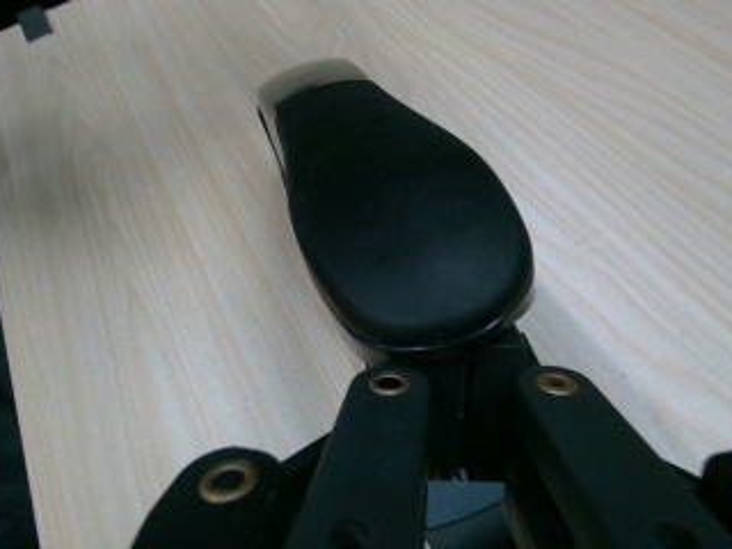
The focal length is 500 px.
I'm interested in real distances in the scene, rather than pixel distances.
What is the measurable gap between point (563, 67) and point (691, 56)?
0.073m

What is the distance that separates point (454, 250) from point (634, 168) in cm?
19.6

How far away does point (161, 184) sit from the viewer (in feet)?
0.999

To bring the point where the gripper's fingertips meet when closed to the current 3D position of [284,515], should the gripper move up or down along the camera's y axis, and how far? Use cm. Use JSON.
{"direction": "down", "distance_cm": 2.2}

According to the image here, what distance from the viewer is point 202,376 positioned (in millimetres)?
238

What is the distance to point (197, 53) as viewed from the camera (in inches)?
14.28

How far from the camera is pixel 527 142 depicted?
0.269 meters

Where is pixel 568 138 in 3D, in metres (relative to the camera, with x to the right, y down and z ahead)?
(0.111, -0.075, 0.265)

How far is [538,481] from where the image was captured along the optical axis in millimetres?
68

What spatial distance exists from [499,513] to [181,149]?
0.270 m

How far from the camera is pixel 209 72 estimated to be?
0.350m

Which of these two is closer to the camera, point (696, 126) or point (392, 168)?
point (392, 168)

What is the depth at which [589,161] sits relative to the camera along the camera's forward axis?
0.835ft

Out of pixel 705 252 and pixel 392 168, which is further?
pixel 705 252

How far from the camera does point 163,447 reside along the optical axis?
225 millimetres

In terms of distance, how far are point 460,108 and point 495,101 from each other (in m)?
0.021

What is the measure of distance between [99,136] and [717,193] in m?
0.365

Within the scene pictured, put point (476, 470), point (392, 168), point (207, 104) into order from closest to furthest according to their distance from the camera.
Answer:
1. point (476, 470)
2. point (392, 168)
3. point (207, 104)

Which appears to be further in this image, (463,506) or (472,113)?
(472,113)

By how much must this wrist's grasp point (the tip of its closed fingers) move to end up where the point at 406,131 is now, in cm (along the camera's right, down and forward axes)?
(-0.3, -5.4, 5.5)

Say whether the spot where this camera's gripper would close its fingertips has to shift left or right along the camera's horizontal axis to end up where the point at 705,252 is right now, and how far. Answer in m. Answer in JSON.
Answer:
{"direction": "right", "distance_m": 0.140}

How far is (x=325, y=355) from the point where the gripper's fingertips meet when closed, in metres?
0.128

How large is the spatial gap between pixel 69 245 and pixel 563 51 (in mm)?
315

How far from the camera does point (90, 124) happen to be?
1.130 feet

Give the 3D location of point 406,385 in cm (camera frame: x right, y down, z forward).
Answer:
(0.6, 1.7, 7.5)

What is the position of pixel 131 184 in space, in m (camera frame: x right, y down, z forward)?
(-0.141, -0.055, 0.309)

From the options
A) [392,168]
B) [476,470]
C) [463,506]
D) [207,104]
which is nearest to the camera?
[476,470]
